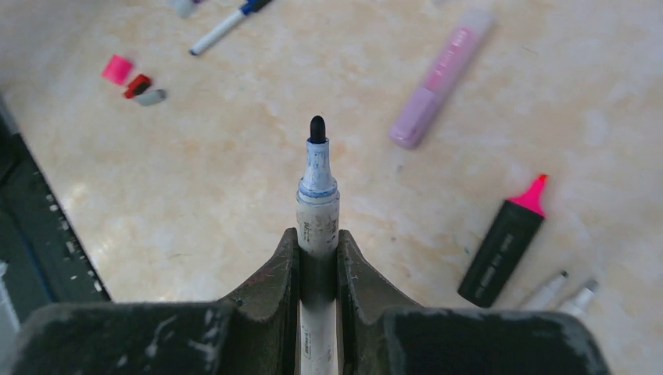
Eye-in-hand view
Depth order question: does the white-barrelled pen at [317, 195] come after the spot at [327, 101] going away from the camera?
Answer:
no
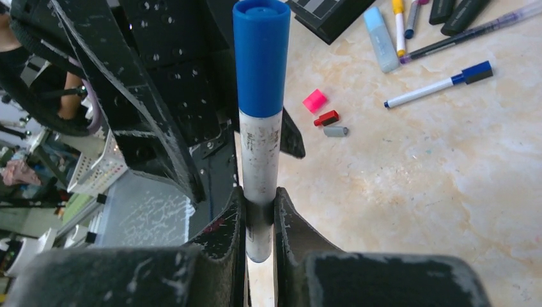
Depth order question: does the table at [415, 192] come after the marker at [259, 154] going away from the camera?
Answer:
yes
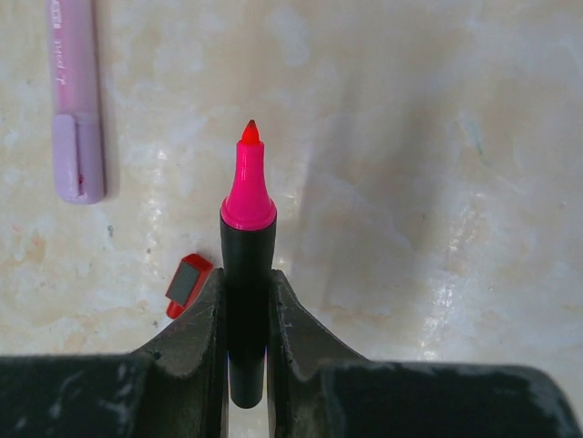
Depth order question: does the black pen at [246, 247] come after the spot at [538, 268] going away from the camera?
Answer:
no
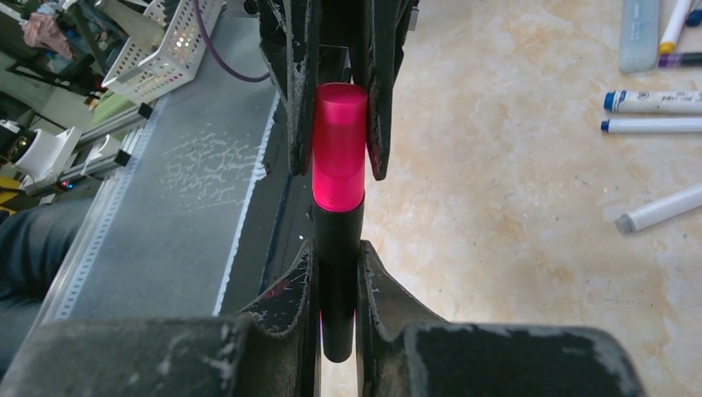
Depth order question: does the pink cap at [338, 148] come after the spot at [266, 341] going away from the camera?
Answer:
yes
